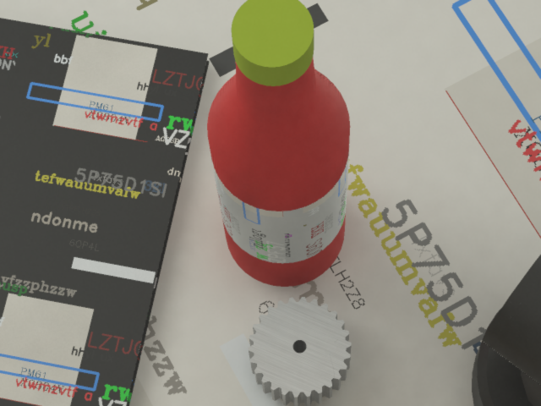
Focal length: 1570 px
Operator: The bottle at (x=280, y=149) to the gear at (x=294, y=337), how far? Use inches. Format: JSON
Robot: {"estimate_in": 5.8}
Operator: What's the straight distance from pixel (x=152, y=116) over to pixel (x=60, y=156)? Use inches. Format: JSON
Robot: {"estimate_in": 2.0}
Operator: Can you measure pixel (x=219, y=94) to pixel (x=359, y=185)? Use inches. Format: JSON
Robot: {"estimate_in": 6.3}
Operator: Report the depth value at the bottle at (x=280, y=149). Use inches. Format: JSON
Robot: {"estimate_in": 24.6}
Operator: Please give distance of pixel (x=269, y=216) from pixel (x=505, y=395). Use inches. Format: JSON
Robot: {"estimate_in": 5.7}
